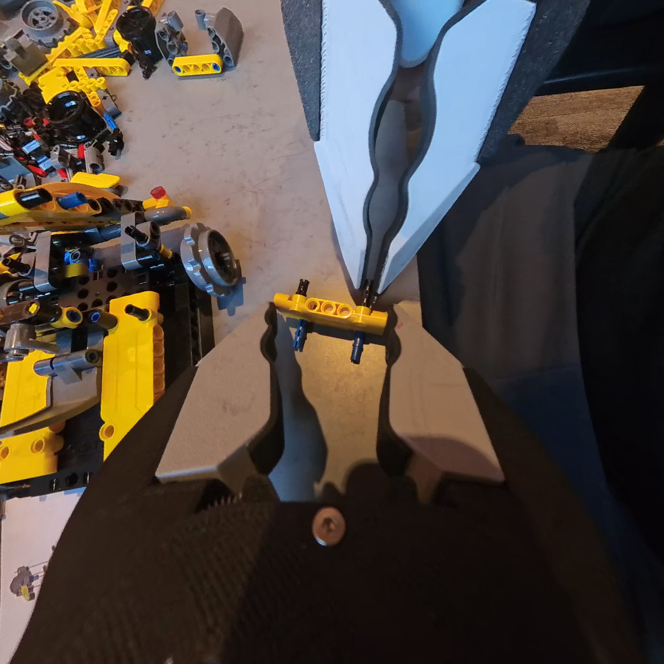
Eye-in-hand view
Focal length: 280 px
Input: What's the difference between how far pixel (x=2, y=178) is and how far pixel (x=172, y=465) is from the camera?
A: 0.222 metres
B: 0.093 metres
C: 0.144 metres
Output: C
Input: Range to pixel (x=400, y=80)?
A: 0.069 metres
B: 0.036 metres
C: 0.252 metres
D: 0.132 metres
Output: D
Input: How far is pixel (x=645, y=540) from where the picture was taken?
A: 0.106 metres
B: 0.182 metres
Output: B
Input: Which is closer to the camera if you compare pixel (x=470, y=12) and pixel (x=76, y=158)?
A: pixel (x=76, y=158)
B: pixel (x=470, y=12)
Output: B
Input: If you stretched a string from pixel (x=172, y=465) straight to pixel (x=400, y=80), how long would it be?
A: 0.052 metres
B: 0.097 metres
C: 0.178 metres
Output: C
Input: Please report the distance between the lens and pixel (x=153, y=119).
A: 0.215 metres
B: 0.790 metres
C: 0.412 metres
D: 1.515 metres
Output: A
